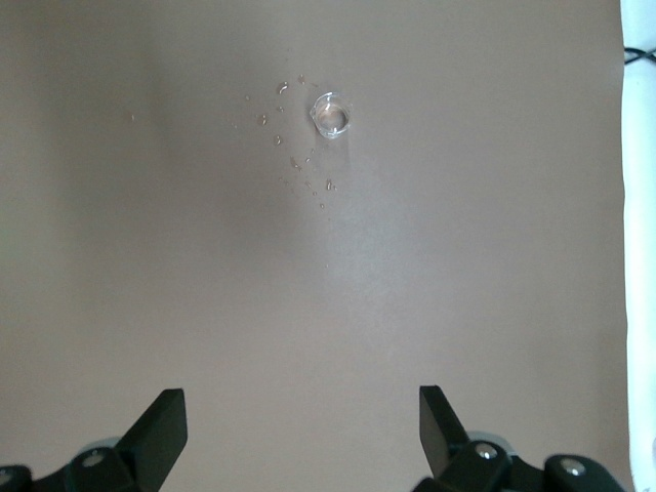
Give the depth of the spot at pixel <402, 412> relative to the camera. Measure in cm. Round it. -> 61
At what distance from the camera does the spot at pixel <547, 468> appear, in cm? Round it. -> 10
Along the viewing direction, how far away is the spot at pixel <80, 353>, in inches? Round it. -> 23
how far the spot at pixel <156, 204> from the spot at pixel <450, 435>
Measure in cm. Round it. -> 54
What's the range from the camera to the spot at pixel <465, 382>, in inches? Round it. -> 24
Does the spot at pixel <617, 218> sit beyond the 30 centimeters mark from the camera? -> Yes
